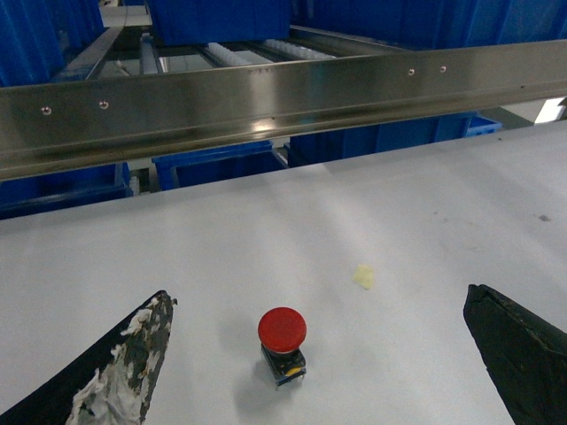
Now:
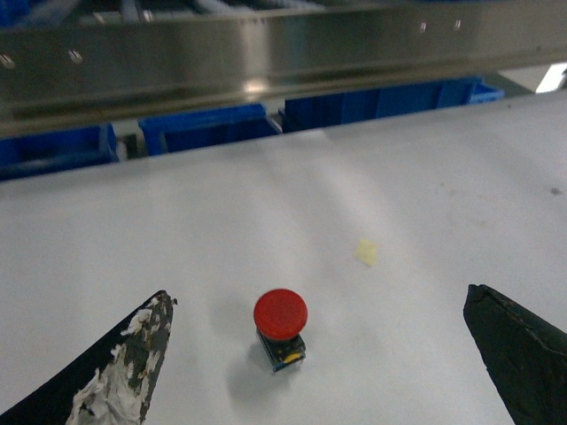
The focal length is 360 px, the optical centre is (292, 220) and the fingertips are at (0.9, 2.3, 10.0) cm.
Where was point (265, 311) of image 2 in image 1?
[268, 327]
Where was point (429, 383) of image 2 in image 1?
[423, 399]
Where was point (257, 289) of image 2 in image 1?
[261, 309]
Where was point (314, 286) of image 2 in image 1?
[315, 307]
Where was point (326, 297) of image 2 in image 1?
[326, 318]
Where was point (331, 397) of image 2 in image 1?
[331, 410]
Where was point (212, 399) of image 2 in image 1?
[220, 412]
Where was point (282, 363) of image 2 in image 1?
[284, 377]
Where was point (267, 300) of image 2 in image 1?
[269, 317]
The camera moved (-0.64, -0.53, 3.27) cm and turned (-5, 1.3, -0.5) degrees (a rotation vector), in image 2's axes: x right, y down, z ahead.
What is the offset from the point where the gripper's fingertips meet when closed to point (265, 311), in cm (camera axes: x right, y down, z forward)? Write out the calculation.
In image 1: (268, 327)
Lens distortion: small
Without the rotation = (268, 327) rotated by (5, -1.3, 0.5) degrees = (260, 294)
Shift in y = 294 - 311 = -17 px
Pixels from centre = 294 - 220 = 74 px
Depth = (focal length · move down - pixels from centre · move ahead) / shift = (360 · (-0.53) - 74 · 3.27) / (-17) = (-190.8 - 241.98) / (-17) = -432.78 / (-17) = 25.5 cm
Right of the camera = (x - centre x) · depth / focal length = (265 - 292) · 25.5 / 360 = -1.9 cm
Down from the camera = (y - centre y) · depth / focal length = (311 - 220) · 25.5 / 360 = 6.4 cm
From the fingertips = (right, down, depth) - fingertips = (-1.9, 6.4, 25.5) - (0.9, 2.3, 10.0) = (-2.8, 4.1, 15.5) cm
If I closed now, would that point be between the fingertips? no
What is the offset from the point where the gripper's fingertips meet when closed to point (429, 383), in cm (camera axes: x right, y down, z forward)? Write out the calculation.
In image 1: (423, 399)
Lens distortion: small
Without the rotation = (423, 399) rotated by (5, -1.3, 0.5) degrees = (408, 361)
Shift in y = 361 - 383 = -22 px
Pixels from centre = 361 - 220 = 141 px
Depth = (focal length · move down - pixels from centre · move ahead) / shift = (360 · (-0.53) - 141 · 3.27) / (-22) = (-190.8 - 461.07) / (-22) = -651.87 / (-22) = 29.6 cm
Right of the camera ≈ 11.3 cm
Down from the camera ≈ 13.6 cm
From the fingertips = (right, down, depth) - fingertips = (11.3, 13.6, 29.6) - (0.9, 2.3, 10.0) = (10.4, 11.3, 19.6) cm
If I closed now, would that point be between the fingertips? no
